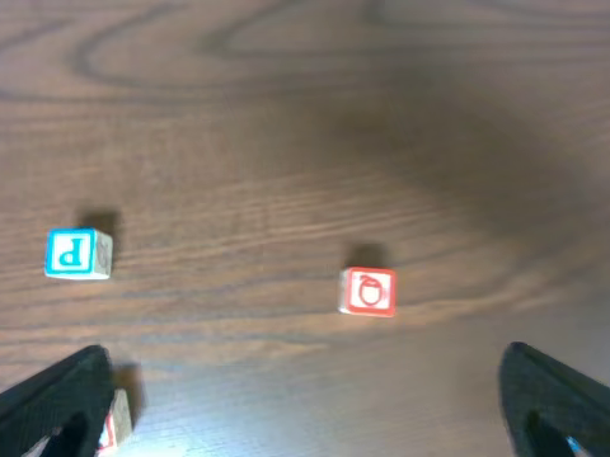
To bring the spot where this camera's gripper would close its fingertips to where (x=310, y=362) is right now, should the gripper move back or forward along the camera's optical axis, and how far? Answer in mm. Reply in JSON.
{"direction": "forward", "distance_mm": 193}

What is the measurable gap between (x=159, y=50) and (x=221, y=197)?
132 mm

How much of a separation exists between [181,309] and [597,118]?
1.192 ft

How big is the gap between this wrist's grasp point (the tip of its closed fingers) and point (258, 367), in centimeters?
20.2

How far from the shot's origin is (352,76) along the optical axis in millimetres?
331

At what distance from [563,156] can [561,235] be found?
0.07 meters

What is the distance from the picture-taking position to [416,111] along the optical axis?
0.33 m

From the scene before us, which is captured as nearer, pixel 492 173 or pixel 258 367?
pixel 258 367

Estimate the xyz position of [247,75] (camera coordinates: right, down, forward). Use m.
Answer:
(-0.046, -0.121, 0.325)

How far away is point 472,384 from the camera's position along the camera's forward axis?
29.3 centimetres

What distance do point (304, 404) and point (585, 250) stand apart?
0.24m

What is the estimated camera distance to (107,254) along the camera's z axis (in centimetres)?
28.3

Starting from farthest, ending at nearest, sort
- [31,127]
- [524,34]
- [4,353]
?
[524,34] → [31,127] → [4,353]

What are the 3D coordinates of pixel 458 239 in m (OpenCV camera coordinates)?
(0.115, 0.008, 0.312)

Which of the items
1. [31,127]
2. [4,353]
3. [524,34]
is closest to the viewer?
[4,353]

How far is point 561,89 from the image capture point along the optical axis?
13.44 inches

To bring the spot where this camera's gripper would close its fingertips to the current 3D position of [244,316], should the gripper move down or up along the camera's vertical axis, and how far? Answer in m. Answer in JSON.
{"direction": "down", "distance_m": 0.028}

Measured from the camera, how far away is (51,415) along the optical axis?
2.97 inches

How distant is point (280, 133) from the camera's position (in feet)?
1.04

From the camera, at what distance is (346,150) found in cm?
31.9

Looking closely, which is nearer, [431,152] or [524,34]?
[431,152]

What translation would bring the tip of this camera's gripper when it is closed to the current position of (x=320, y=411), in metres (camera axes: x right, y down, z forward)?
(0.012, 0.091, 0.187)

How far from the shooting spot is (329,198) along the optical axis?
0.31 metres

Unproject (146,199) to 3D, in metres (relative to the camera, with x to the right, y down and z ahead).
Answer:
(-0.116, -0.021, 0.301)

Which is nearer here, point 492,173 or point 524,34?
point 492,173

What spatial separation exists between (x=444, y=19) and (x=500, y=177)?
14.3 cm

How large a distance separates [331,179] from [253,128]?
0.07m
